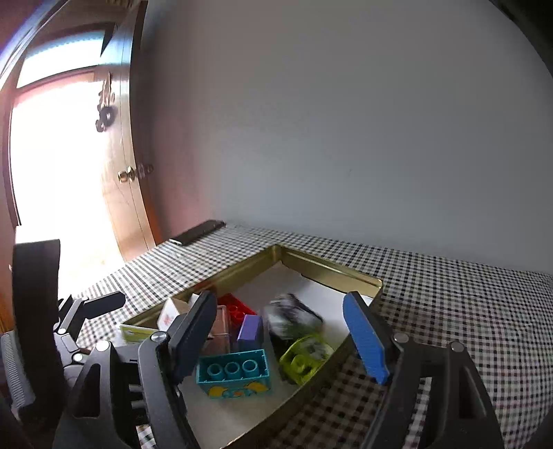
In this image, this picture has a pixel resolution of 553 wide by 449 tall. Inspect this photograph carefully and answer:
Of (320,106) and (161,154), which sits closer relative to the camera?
(320,106)

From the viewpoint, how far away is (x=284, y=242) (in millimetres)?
457

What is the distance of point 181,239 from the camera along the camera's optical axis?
1.670ft

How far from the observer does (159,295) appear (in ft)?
1.01

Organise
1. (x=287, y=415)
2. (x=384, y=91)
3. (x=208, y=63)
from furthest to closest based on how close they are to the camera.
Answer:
(x=208, y=63), (x=384, y=91), (x=287, y=415)

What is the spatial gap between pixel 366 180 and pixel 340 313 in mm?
270

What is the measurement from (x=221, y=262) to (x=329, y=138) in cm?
32.7

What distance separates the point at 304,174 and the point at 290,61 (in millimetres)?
271

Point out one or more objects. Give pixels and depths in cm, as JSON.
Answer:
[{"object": "checked tablecloth", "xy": [449, 304], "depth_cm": 21.6}, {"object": "green brick", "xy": [306, 357], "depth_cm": 15.0}]

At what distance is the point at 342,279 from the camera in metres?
0.27

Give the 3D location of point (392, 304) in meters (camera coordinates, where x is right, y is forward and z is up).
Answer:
(0.152, 0.246, -0.090)

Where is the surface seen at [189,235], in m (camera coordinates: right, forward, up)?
(-0.236, 0.524, 0.004)

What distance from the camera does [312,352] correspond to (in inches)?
6.03

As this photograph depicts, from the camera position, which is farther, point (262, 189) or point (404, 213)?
point (262, 189)

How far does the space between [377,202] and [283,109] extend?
0.941 feet

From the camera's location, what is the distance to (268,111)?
1.424 feet

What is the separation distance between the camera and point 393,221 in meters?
0.39

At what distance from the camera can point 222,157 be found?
1.852ft
